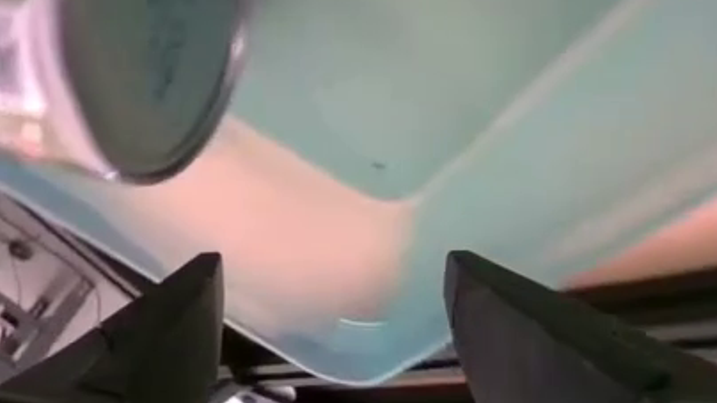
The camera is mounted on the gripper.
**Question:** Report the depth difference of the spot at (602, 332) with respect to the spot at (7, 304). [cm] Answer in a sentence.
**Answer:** Depth difference is -236.2 centimeters.

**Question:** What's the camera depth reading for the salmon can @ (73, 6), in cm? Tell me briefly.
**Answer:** Estimated at 9.0 centimeters.

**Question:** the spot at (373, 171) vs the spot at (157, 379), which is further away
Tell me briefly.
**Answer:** the spot at (373, 171)

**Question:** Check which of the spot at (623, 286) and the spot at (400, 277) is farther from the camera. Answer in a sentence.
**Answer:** I think the spot at (400, 277).

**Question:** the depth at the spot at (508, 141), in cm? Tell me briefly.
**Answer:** Depth: 17.6 centimeters.

